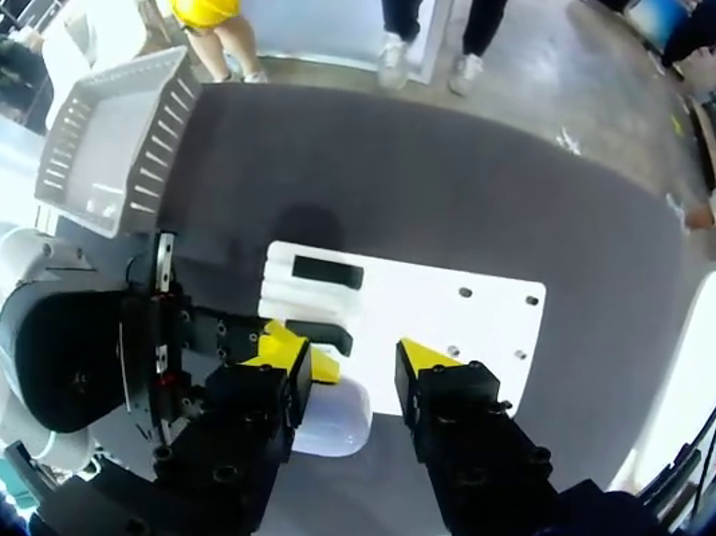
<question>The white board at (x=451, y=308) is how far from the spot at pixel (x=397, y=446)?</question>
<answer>16.6 cm</answer>
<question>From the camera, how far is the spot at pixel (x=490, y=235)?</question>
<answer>26.5 cm</answer>
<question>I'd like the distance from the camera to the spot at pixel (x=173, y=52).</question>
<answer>21.0 cm</answer>
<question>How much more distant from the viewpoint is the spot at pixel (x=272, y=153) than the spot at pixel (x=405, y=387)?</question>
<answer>18.4 cm</answer>
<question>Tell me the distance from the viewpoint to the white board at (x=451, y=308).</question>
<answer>26.1 cm</answer>
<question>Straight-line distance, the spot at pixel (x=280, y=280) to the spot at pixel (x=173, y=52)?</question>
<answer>30.9 cm</answer>
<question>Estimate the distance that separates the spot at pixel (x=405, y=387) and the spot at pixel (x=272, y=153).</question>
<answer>27.1 cm</answer>
